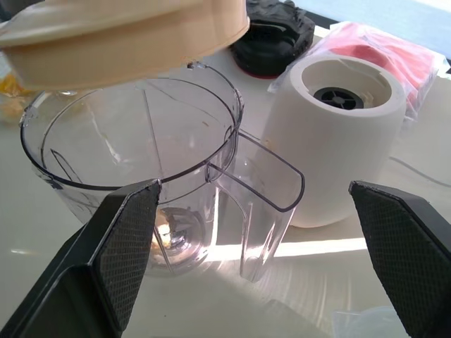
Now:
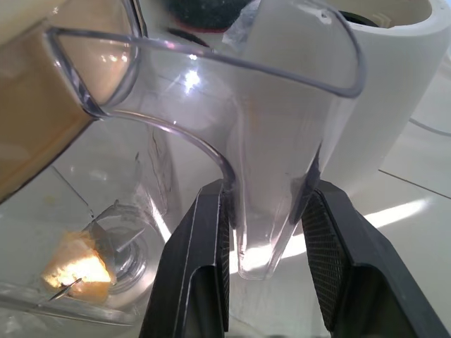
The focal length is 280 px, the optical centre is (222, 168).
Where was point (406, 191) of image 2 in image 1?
hidden
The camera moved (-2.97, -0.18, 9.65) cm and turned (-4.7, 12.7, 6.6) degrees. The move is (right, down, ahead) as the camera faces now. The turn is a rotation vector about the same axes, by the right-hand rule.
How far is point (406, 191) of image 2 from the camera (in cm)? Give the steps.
In image 1: hidden, so can't triangulate
Estimated depth ≈ 26.1 cm
